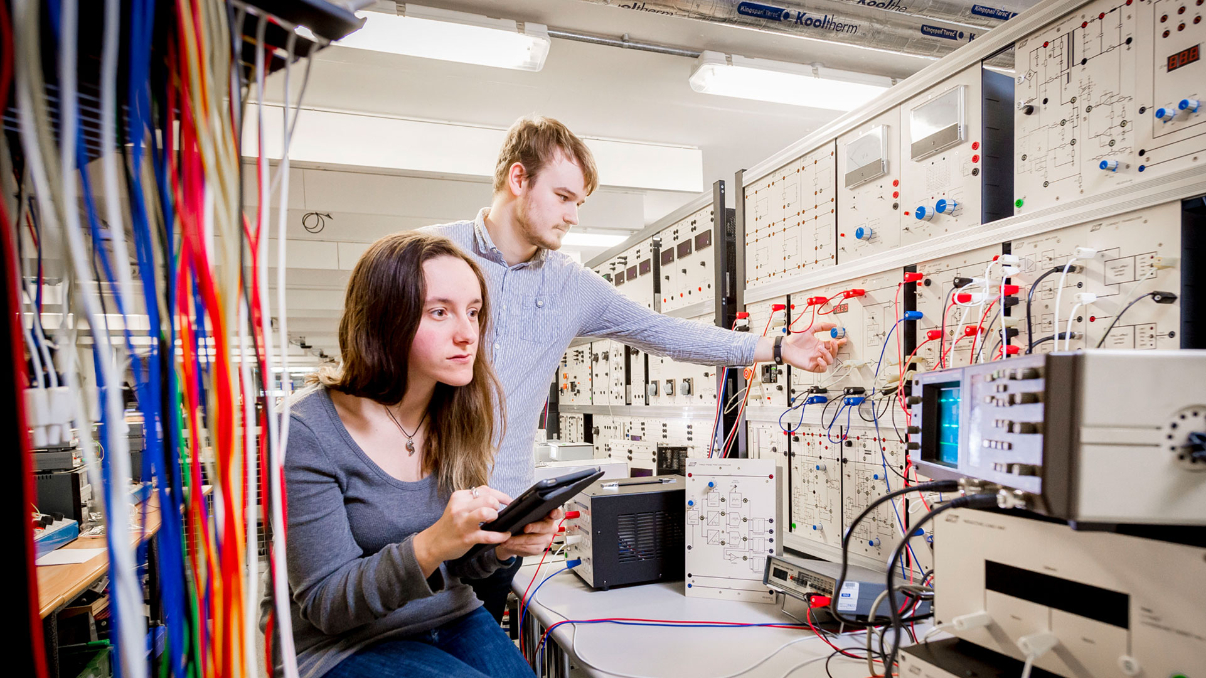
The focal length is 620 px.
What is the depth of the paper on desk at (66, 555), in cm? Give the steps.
Edges: (37, 558), (100, 553)
Real size ~ 27.0 cm
Size in the image = sqrt((100 - 37)**2 + (558 - 553)**2) = 63 px
Depth = focal length * real size / size in the image = 620 * 27.0 / 63 = 265.7 cm
